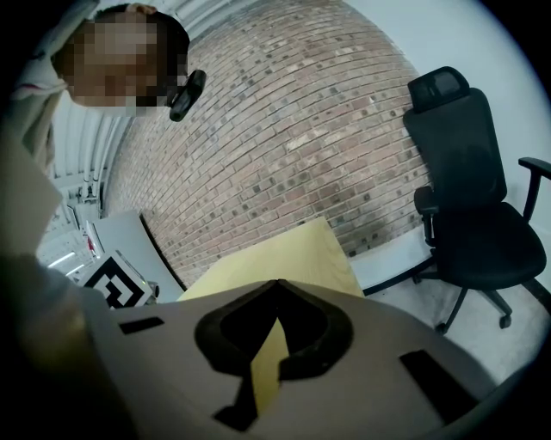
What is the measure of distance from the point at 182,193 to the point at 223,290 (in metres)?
0.846

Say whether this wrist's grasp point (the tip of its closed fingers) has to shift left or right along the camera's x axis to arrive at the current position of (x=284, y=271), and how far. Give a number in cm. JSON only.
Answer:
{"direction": "right", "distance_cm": 2.3}

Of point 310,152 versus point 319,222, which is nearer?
point 319,222

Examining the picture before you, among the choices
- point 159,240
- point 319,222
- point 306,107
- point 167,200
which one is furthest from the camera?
point 159,240

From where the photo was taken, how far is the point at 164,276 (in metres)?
1.016

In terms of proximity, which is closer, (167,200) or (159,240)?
(167,200)

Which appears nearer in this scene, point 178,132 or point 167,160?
point 178,132

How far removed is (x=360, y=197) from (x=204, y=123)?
1.035 meters

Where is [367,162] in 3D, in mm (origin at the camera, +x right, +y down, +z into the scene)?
(460, -267, 559)

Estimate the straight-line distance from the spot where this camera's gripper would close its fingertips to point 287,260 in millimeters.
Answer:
232

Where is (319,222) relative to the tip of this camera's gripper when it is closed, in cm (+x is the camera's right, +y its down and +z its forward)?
(16.4, -2.6, 35.8)

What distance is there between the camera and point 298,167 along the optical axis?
2.111ft

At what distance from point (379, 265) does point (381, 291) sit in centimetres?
26.2

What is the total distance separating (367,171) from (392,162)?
16.0 cm

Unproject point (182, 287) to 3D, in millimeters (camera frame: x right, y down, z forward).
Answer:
(-1121, 864, 1211)

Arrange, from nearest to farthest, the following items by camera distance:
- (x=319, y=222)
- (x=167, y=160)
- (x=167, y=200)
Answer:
(x=319, y=222) < (x=167, y=160) < (x=167, y=200)

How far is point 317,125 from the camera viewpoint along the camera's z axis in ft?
1.842

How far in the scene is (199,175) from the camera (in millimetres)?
771

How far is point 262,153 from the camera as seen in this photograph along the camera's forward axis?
0.658 metres

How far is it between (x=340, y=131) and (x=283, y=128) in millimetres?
291

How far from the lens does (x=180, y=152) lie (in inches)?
29.50

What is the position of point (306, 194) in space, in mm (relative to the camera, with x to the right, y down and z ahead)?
(157, -108, 674)

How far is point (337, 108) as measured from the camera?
511 mm

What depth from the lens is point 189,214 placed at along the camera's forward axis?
0.879 m

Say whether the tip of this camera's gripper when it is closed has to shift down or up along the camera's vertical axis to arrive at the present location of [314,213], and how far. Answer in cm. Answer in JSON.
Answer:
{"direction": "up", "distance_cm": 6.0}

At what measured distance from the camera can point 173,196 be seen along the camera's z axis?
86.8 cm

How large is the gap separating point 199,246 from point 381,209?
1.298 m
